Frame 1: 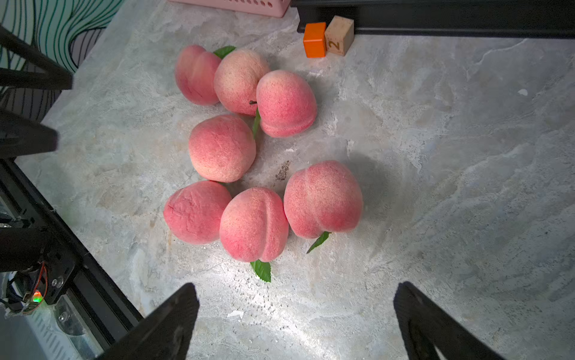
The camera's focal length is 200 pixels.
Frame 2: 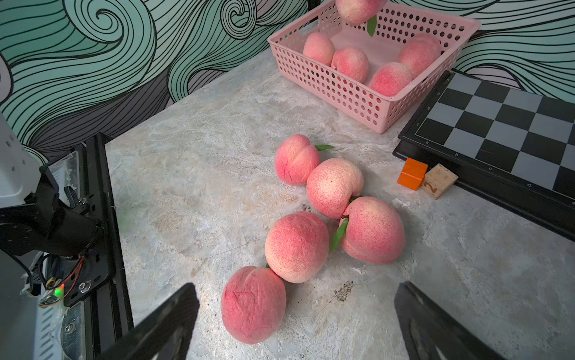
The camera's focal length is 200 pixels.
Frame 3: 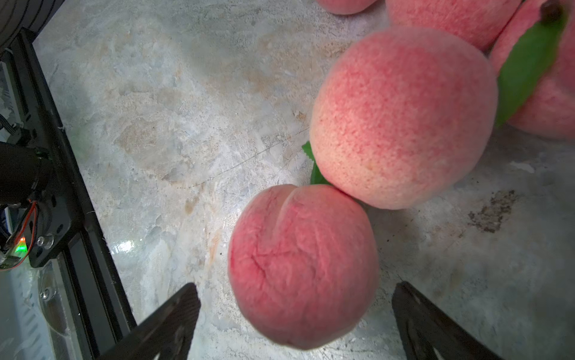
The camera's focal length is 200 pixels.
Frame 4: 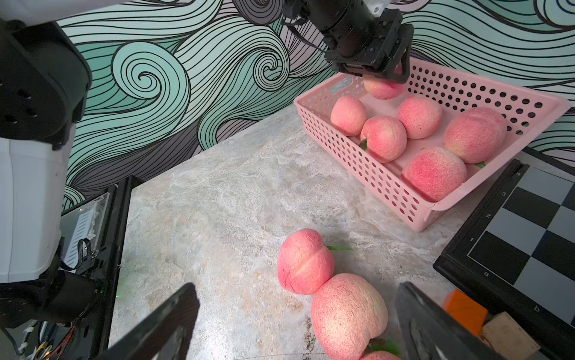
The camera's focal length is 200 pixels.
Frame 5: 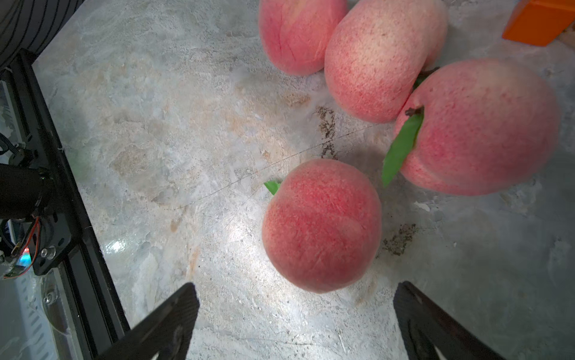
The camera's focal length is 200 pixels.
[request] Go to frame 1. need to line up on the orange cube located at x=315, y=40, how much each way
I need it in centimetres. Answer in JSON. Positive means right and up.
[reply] {"right_cm": 2.8, "up_cm": 12.2}
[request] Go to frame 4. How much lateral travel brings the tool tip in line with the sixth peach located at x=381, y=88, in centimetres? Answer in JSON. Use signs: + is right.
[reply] {"right_cm": 14.2}
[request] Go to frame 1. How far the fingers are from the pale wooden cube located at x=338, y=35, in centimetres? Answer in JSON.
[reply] {"estimate_cm": 29.4}
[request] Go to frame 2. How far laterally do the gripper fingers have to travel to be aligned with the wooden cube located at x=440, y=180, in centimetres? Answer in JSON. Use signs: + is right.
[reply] {"right_cm": 20.0}
